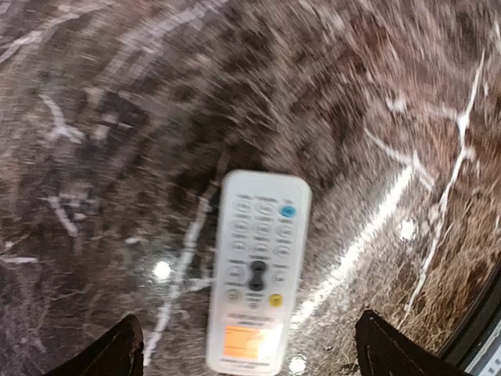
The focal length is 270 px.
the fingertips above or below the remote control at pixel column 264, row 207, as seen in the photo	Below.
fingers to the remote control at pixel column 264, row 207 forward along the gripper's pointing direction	3 in.
